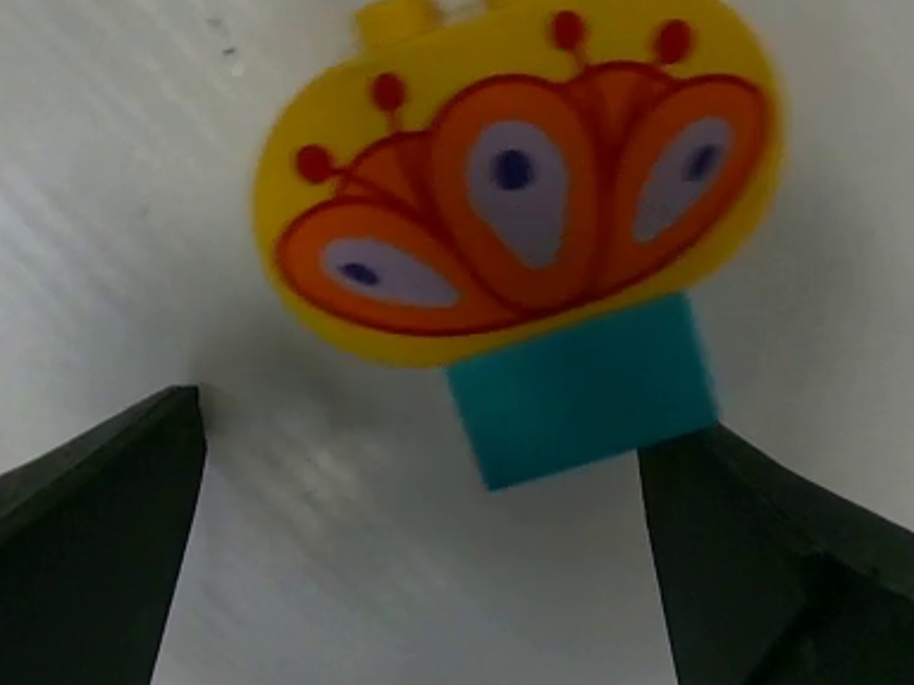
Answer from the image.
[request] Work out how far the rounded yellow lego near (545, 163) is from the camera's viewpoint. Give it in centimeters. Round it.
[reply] 10 cm.
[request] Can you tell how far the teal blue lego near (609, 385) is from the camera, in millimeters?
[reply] 114 mm.
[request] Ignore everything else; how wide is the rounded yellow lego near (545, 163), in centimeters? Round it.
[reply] 4 cm.
